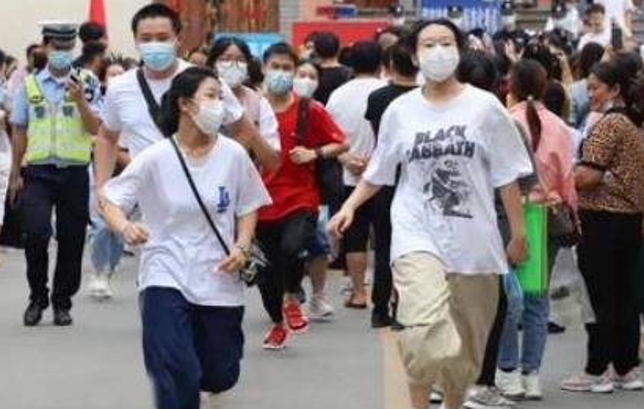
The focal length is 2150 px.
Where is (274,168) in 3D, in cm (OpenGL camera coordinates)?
(-24, 18, -1076)

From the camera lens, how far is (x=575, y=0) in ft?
103

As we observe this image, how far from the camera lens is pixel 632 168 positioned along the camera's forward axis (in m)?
11.3

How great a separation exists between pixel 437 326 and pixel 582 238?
2731 millimetres

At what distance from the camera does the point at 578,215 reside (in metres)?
11.4

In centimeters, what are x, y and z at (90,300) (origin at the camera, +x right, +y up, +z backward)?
(-170, -70, -1579)

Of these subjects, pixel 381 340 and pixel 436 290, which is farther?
pixel 381 340

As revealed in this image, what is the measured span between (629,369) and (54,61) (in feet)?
16.2

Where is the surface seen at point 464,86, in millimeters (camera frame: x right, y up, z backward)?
(611, 504, -9216)

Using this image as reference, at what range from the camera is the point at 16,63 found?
2588 cm

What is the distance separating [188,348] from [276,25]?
23.2 meters

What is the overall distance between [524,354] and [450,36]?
8.22ft

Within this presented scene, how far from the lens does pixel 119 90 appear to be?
11769 mm

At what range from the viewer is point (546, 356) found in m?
12.9

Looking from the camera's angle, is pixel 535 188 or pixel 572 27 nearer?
pixel 535 188

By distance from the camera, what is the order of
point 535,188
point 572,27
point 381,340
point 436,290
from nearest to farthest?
1. point 436,290
2. point 535,188
3. point 381,340
4. point 572,27

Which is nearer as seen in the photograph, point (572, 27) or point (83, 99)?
point (83, 99)

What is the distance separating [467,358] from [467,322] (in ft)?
0.54

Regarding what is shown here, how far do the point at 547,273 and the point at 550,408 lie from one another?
27.2 inches

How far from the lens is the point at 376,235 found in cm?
1360

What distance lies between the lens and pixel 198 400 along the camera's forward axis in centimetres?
881

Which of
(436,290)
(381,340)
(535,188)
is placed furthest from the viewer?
(381,340)

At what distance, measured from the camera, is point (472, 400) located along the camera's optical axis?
10.9 metres
